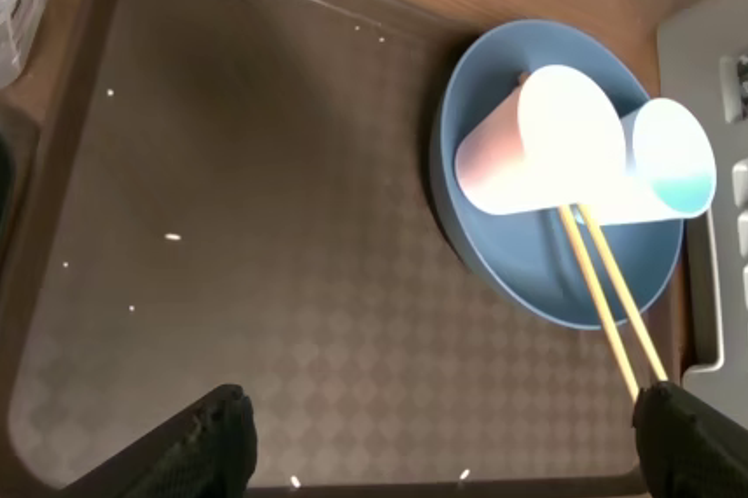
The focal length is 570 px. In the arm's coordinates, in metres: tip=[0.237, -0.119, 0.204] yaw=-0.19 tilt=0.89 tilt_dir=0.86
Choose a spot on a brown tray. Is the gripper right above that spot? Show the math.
Brown tray: pixel (236, 135)
Spot straight below the gripper: (204, 385)
Gap right in the image ≈ 0.001 m
Gap up in the image ≈ 0.127 m
Image right, in the arm's axes = (cos(yaw), sin(yaw)) = (cos(-0.19), sin(-0.19)) = (0.982, -0.189)
Image up, in the arm's axes = (-sin(yaw), cos(yaw)) = (0.189, 0.982)
Move = gap right × image right + gap up × image up = 0.001 × (0.982, -0.189) + 0.127 × (0.189, 0.982) = (0.025, 0.125) m
Goal = tip + move = (0.237, -0.119) + (0.025, 0.125) = (0.262, 0.006) m
Distance to move = √(0.025² + 0.125²) = 0.127 m
Lined up (within 0.02 m)? 0.127 ≥ 0.02, so no
